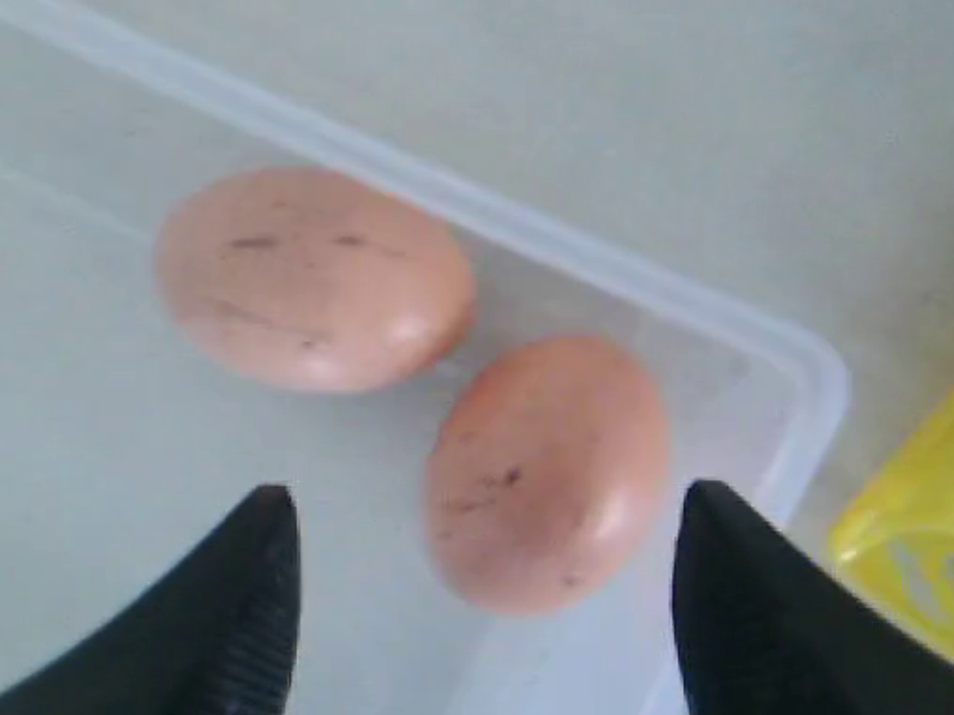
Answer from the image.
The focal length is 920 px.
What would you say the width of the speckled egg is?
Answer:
Around 0.044 m.
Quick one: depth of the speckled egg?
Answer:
Around 0.159 m.
